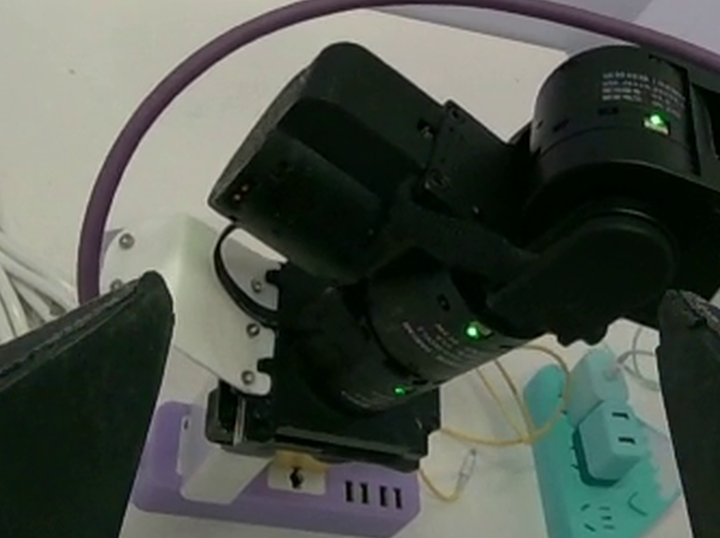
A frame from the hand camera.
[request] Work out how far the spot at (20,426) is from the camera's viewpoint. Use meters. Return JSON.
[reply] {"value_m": 0.104}
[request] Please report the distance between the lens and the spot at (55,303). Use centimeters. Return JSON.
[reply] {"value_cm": 50.9}
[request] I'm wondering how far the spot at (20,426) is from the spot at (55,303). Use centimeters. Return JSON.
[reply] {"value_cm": 42.6}
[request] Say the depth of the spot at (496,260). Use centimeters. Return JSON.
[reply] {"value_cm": 25.2}
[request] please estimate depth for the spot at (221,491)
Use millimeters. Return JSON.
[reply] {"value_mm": 447}
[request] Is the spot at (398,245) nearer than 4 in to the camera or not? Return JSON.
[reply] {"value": false}
